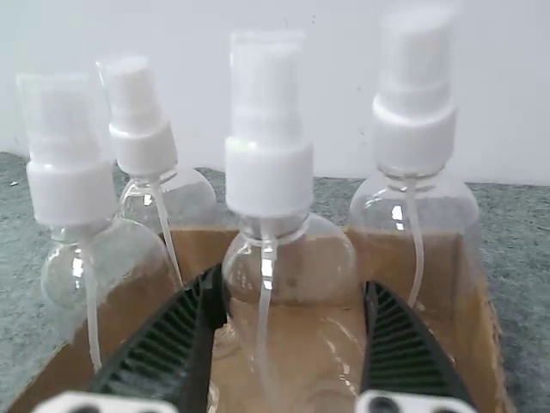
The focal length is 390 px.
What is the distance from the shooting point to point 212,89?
35.3cm

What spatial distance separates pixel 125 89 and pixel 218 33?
0.722 ft

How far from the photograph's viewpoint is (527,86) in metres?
0.261

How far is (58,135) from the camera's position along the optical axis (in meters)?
0.107

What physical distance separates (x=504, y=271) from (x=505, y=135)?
4.57 inches

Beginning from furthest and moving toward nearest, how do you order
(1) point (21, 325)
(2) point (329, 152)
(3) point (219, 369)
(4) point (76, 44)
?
(4) point (76, 44)
(2) point (329, 152)
(1) point (21, 325)
(3) point (219, 369)

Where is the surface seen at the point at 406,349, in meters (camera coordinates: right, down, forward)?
(0.028, 0.033, 0.089)

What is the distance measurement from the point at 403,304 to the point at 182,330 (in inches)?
2.33

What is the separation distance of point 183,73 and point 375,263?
0.857 ft

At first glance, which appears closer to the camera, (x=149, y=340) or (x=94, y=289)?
(x=149, y=340)

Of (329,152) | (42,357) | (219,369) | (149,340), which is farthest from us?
(329,152)

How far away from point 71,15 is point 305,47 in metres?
0.234

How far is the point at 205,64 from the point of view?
1.124 feet

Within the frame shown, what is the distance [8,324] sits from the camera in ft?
0.793

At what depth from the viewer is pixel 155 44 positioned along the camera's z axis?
0.350 metres

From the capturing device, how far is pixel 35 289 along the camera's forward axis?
0.879 feet

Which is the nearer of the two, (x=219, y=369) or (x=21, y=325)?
(x=219, y=369)

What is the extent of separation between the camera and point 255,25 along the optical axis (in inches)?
12.07

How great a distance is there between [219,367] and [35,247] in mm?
215

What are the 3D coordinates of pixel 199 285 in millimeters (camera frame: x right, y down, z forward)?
(-23, 22, 108)

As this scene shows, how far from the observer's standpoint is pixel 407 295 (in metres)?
0.196

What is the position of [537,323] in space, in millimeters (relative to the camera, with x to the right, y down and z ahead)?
(122, 56, 186)
